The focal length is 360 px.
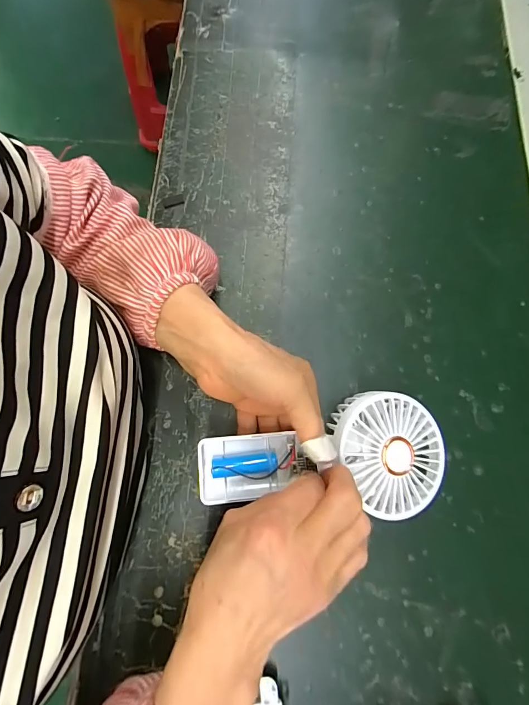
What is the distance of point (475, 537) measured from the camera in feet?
1.073

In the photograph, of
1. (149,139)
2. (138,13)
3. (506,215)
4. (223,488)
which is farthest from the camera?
(149,139)

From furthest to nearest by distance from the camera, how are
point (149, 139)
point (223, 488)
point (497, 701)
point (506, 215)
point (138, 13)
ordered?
point (149, 139) > point (138, 13) > point (506, 215) > point (497, 701) > point (223, 488)

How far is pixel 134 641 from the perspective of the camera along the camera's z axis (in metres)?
0.313

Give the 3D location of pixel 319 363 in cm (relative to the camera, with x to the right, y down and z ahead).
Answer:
(5.0, 0.5, 34.9)

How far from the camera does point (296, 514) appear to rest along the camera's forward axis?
224 millimetres

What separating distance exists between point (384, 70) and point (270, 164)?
0.188 metres

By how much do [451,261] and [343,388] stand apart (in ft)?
0.547

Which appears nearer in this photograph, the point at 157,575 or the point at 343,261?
the point at 157,575

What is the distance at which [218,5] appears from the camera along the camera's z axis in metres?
0.396

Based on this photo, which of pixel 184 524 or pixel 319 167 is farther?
pixel 319 167

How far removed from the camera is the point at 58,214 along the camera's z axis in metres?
0.252

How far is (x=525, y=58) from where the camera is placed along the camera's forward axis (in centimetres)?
39.4

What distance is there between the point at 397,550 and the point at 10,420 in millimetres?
300

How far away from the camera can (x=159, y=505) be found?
1.064ft

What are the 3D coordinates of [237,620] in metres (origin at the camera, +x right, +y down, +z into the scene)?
(-0.015, 0.138, 0.214)

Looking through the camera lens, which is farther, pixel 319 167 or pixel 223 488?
pixel 319 167

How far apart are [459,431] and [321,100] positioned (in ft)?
1.237

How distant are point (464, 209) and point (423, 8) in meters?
0.294

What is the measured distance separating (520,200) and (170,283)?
1.194 ft

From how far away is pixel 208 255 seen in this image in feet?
0.954

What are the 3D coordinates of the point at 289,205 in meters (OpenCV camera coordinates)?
(0.026, -0.160, 0.365)

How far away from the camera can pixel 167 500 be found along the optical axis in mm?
325
